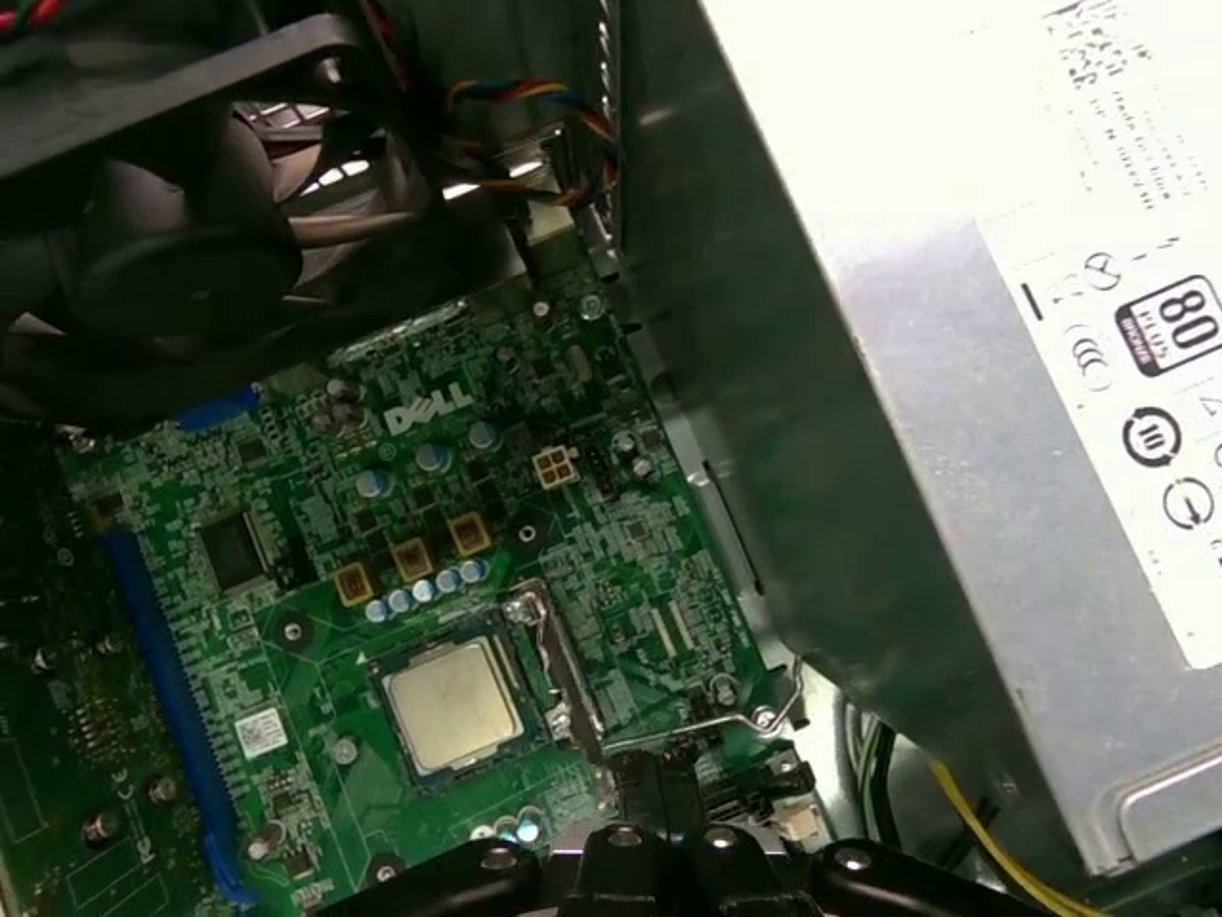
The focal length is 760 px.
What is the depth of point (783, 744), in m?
0.220
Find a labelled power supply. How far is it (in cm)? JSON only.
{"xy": [953, 344], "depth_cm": 8.5}
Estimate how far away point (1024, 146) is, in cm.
8.6
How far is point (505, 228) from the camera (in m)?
0.199
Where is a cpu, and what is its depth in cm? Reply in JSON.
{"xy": [455, 703], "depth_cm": 21.5}
